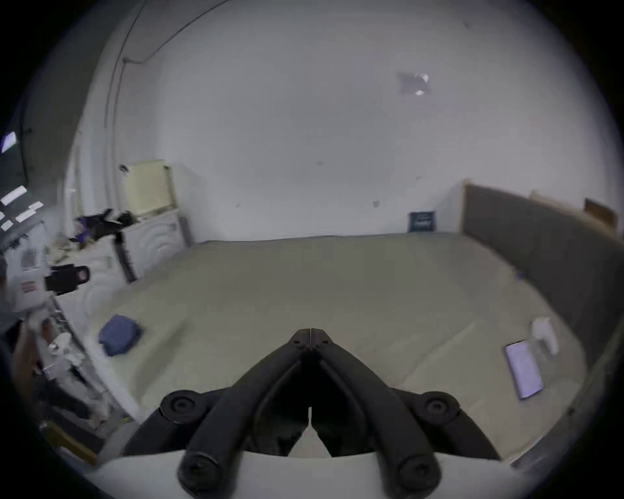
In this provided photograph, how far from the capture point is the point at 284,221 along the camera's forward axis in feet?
4.12

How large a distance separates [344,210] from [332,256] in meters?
0.40

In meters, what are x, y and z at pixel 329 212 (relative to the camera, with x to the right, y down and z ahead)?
(0.113, -0.240, 1.168)

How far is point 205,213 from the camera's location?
1.38m

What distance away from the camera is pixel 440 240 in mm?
875

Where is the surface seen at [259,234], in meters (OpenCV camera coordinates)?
(-0.390, -0.113, 1.339)

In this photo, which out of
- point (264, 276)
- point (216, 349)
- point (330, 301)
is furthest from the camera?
point (264, 276)

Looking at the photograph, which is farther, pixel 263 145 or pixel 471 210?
pixel 263 145

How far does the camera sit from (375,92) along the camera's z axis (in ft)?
2.63

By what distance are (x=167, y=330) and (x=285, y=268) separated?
541 mm

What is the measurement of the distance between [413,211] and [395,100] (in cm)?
72.0

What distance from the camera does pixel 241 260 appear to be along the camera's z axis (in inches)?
37.90

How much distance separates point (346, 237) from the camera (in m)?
1.12

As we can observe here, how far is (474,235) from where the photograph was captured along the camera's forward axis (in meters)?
0.76

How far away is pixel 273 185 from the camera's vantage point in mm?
1175

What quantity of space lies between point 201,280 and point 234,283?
194mm

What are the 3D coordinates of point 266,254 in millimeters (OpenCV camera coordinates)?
(-258, 26, 1013)

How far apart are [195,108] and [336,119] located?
46.84 inches

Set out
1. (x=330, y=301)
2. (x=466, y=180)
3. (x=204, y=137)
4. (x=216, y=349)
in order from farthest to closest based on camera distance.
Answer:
(x=204, y=137) → (x=466, y=180) → (x=330, y=301) → (x=216, y=349)

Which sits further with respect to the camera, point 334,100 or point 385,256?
point 334,100

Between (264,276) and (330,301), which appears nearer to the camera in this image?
(330,301)

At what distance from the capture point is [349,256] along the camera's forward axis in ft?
2.80

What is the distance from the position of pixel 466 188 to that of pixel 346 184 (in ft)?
2.54
